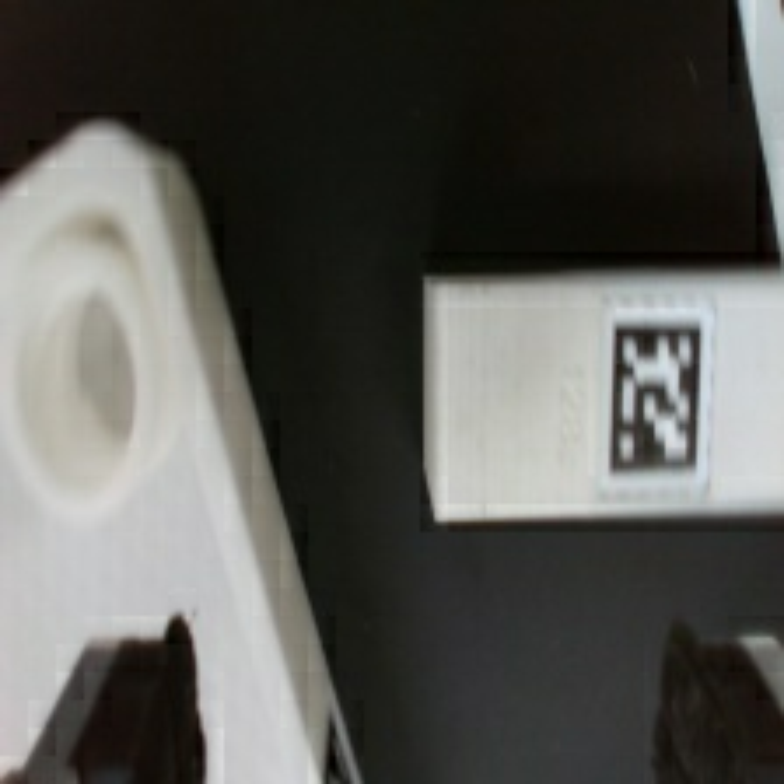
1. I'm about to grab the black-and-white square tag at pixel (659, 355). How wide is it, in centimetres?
2.3 centimetres.
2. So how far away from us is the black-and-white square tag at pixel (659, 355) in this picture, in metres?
0.123 metres.
